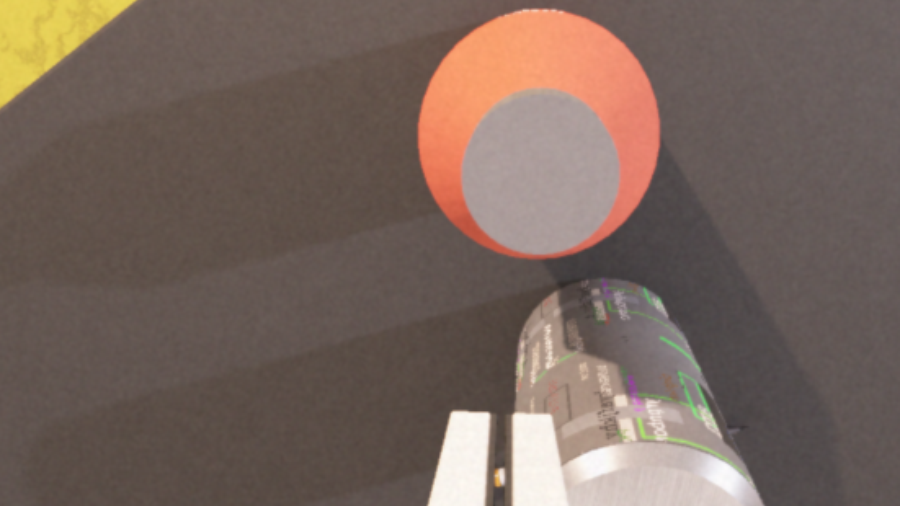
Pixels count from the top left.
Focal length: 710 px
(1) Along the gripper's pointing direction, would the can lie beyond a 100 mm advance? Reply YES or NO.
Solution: NO
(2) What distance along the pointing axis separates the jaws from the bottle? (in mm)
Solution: 36 mm
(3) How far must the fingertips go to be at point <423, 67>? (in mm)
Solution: 171 mm
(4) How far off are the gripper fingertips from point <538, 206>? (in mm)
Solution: 50 mm
